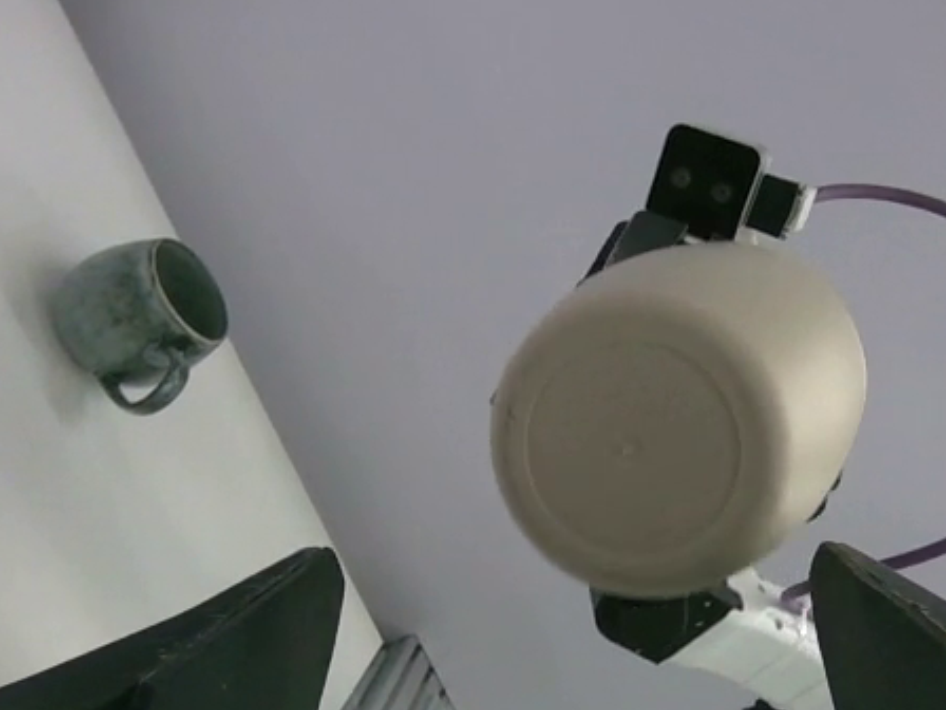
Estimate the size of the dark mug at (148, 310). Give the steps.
Physical size ≈ 10.8 cm
Edges: (86, 369), (200, 262)
Apparent size = √((200 - 86)² + (369 - 262)²) = 156 px
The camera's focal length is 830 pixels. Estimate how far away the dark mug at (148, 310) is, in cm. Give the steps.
Distance from the camera = focal length · physical size / apparent size = 830 · 10.8 / 156 = 57.5 cm
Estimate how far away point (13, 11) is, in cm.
64.2
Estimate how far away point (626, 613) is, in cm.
39.8
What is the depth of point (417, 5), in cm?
73.2
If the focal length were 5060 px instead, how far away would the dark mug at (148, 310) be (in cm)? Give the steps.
Distance from the camera = focal length · physical size / apparent size = 5060 · 10.8 / 156 = 350.3 cm
